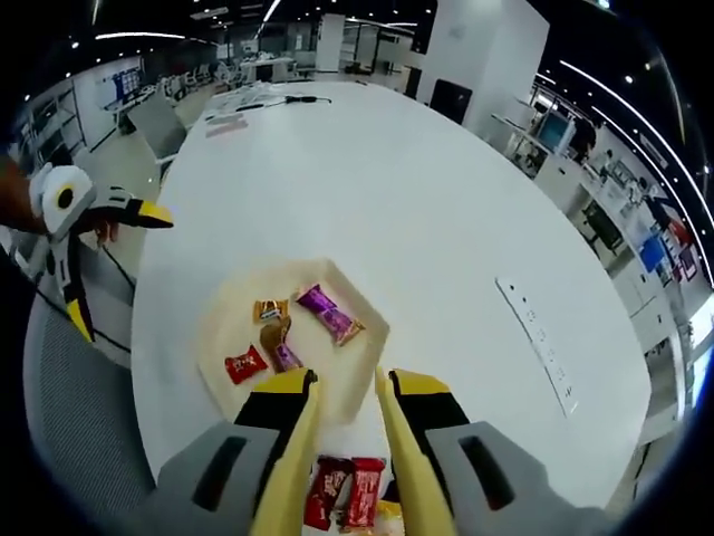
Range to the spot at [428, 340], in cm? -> 28.0
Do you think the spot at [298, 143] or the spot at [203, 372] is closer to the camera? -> spot at [203, 372]
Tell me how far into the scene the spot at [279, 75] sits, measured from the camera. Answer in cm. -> 375.1
